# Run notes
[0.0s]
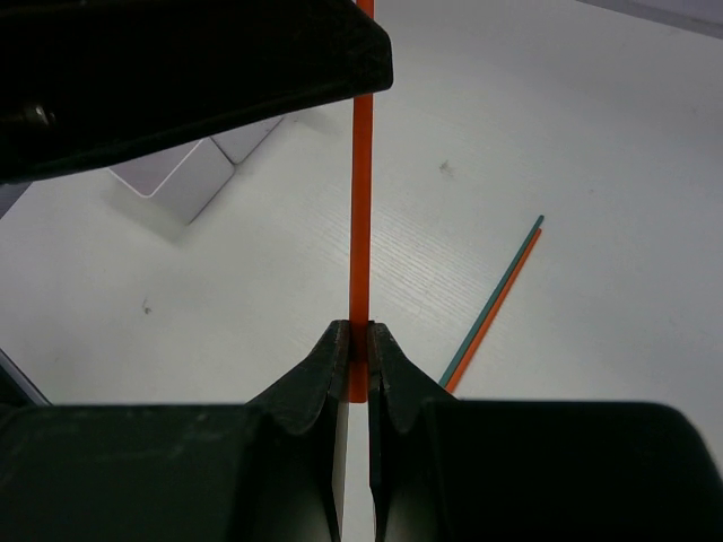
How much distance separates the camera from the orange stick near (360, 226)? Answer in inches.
5.4 inches
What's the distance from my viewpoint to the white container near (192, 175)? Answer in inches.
18.6 inches
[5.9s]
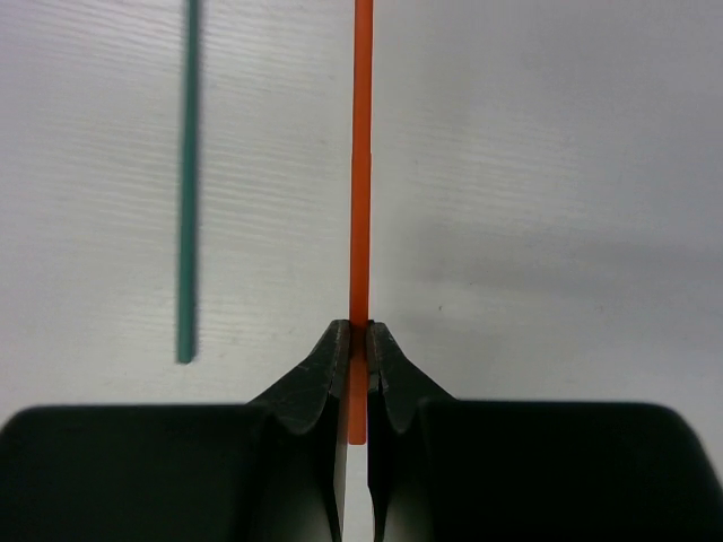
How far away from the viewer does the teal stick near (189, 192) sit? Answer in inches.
8.1 inches
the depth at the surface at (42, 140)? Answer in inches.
7.9 inches
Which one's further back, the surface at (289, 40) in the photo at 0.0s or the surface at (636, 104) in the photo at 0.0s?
the surface at (636, 104) in the photo at 0.0s
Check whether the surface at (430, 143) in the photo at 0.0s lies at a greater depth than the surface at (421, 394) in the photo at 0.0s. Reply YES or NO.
YES
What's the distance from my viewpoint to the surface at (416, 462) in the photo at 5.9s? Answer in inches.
1.8 inches
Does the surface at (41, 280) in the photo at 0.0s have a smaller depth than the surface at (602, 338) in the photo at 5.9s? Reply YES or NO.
NO
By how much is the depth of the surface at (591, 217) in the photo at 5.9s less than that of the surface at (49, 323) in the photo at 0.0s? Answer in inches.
11.8 inches
